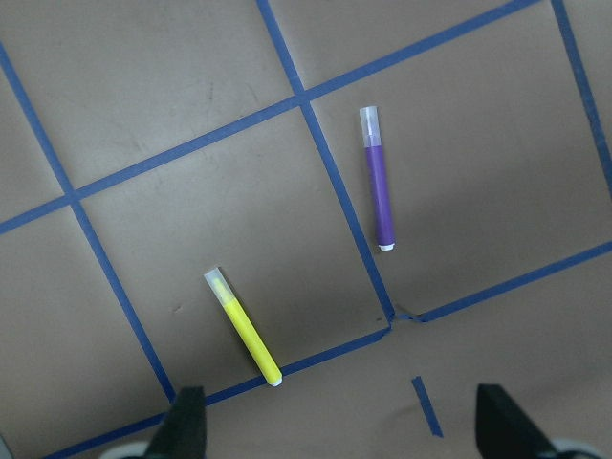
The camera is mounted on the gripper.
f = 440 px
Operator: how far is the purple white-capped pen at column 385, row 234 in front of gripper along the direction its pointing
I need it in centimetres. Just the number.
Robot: 26.1
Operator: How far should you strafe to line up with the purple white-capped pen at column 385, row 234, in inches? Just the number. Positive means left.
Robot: -2.4
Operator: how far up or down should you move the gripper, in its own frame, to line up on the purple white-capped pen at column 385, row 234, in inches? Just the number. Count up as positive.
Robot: 1.1
